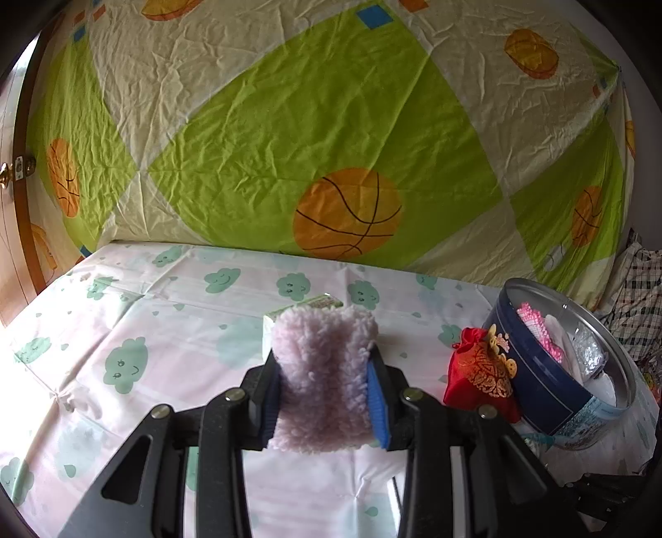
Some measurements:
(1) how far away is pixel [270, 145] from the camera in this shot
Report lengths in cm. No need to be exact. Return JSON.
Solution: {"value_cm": 28}
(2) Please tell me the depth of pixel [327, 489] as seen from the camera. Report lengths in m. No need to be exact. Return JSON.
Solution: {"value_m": 0.12}
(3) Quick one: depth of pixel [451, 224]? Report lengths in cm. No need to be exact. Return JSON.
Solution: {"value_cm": 35}
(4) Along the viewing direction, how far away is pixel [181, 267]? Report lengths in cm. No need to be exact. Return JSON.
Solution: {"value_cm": 33}
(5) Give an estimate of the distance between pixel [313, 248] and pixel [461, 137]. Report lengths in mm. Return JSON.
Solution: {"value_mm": 272}
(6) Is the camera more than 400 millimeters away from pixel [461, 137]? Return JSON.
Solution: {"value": false}
